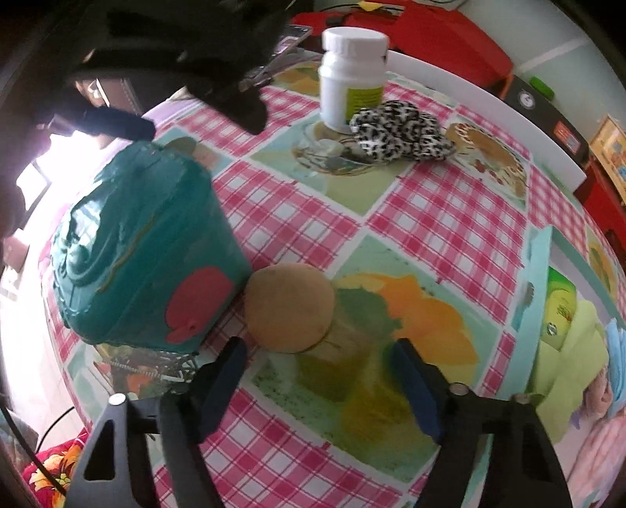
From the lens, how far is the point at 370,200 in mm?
162

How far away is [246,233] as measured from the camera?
0.153m

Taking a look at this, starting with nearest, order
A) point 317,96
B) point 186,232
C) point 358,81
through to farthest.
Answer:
point 186,232, point 358,81, point 317,96

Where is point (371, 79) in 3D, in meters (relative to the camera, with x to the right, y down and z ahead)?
(0.042, -0.153, 0.137)

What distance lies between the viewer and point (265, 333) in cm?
11.7

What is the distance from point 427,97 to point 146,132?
0.320m

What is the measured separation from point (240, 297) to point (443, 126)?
0.271m

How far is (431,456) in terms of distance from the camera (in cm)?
9.7

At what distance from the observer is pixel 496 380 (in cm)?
11.0

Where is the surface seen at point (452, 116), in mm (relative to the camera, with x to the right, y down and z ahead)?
(168, -198, 214)

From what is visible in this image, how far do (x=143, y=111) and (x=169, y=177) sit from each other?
641 mm

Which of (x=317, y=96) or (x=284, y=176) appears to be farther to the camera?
(x=317, y=96)

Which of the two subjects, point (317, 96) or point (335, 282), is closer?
point (335, 282)

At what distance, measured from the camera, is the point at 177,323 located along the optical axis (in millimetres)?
89

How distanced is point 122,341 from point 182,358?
0.222 ft

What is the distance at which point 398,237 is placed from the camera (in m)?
0.149

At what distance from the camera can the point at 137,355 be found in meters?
0.120
